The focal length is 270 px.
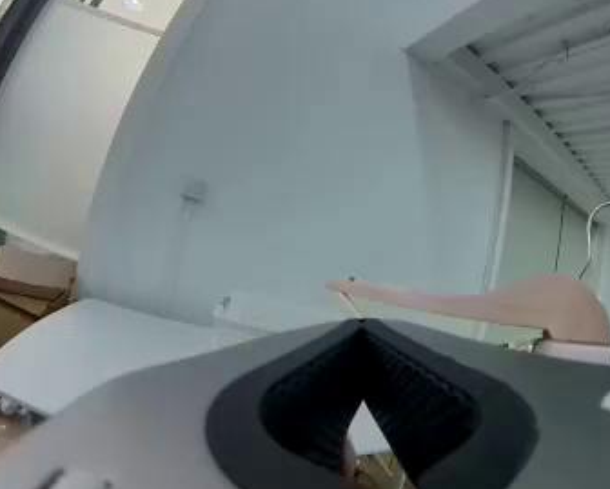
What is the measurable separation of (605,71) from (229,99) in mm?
2414

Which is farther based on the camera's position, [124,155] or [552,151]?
[552,151]

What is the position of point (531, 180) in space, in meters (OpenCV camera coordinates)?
(2.266, -0.570, 2.127)

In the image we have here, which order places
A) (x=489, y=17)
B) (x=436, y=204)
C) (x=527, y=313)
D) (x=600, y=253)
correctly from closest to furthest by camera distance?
(x=527, y=313) → (x=489, y=17) → (x=436, y=204) → (x=600, y=253)

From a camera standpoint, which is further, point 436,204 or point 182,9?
point 436,204

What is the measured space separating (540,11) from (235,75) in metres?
1.751

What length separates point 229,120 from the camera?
108.8cm

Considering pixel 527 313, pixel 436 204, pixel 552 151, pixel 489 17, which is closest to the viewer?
pixel 527 313

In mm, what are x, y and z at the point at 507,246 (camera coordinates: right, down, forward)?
(1808, 84, 2076)

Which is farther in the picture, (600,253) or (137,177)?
(600,253)

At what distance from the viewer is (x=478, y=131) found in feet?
5.083

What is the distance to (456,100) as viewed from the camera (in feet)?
4.739

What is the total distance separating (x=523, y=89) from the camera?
1.486 metres

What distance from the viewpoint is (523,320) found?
16.0cm

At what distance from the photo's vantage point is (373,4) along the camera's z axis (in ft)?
3.833

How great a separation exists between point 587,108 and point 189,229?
2911 mm

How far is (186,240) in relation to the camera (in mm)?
1118

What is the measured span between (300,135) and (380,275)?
0.816 meters

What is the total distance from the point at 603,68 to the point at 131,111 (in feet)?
9.043

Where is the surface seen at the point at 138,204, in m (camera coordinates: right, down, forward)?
(-0.658, -0.135, 1.038)

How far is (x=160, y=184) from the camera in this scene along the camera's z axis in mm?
1052

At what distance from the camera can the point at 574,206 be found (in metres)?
2.612

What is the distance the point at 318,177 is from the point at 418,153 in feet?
2.065
